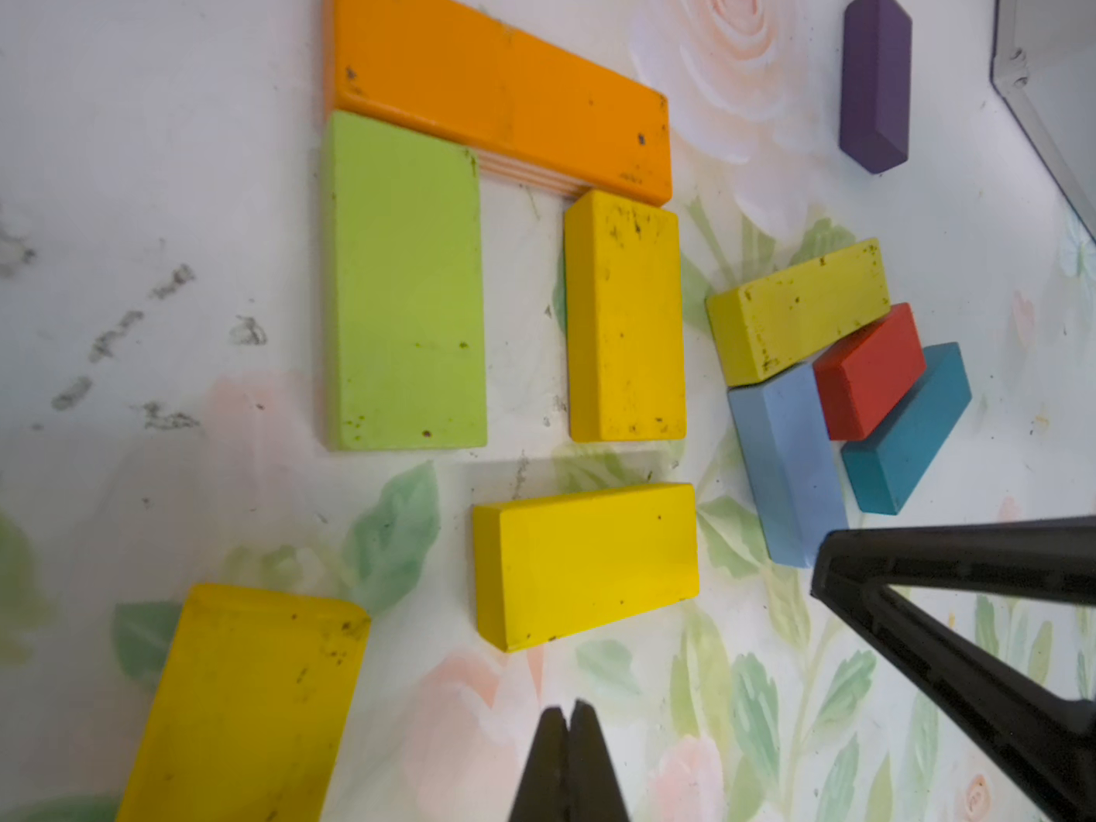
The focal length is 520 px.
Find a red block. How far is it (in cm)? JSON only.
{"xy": [872, 372], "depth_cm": 20.0}
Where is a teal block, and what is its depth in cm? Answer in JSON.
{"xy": [907, 431], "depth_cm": 21.2}
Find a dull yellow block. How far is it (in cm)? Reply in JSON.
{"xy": [798, 312], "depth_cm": 17.5}
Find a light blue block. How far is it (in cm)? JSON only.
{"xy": [788, 459], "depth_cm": 16.8}
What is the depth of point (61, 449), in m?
0.086
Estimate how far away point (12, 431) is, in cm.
8.3
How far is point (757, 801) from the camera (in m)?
0.178
